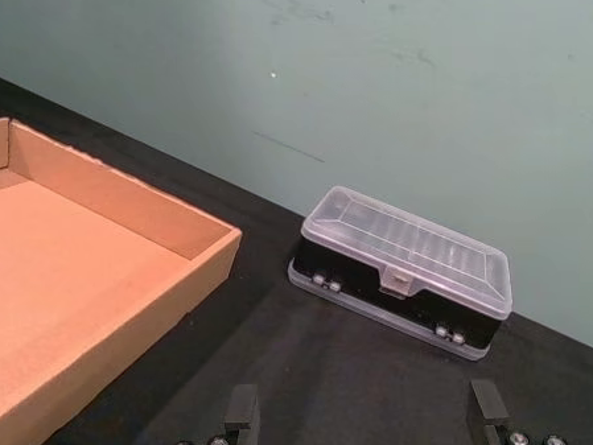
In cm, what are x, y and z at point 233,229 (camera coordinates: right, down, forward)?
(-4.2, 0.4, 35.0)

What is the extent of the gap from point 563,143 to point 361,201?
0.343m

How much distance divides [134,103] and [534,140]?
60.1 cm

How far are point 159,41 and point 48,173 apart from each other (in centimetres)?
45.7

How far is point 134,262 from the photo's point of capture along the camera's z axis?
35.0 cm

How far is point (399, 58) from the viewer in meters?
0.655

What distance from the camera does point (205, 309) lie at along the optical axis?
333 mm

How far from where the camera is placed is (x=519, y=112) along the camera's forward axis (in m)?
0.621

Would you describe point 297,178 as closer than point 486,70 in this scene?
No

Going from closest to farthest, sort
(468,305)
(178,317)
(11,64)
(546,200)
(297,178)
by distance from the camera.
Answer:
(178,317), (468,305), (546,200), (297,178), (11,64)

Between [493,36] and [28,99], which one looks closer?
[28,99]

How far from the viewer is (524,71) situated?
603 mm

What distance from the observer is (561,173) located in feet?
2.055

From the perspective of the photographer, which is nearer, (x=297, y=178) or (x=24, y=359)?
(x=24, y=359)

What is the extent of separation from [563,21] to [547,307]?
1.212ft

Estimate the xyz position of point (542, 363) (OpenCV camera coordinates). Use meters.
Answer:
(0.187, 0.108, 0.386)

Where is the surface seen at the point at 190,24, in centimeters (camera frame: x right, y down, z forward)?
(-15.2, -28.6, 75.3)

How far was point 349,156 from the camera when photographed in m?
0.730

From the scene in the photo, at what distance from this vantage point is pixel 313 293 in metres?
0.378

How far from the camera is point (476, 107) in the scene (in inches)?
25.16

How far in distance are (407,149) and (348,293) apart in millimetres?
373

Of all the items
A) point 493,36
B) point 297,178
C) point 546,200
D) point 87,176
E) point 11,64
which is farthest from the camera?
point 11,64

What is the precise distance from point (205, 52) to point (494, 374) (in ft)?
1.967
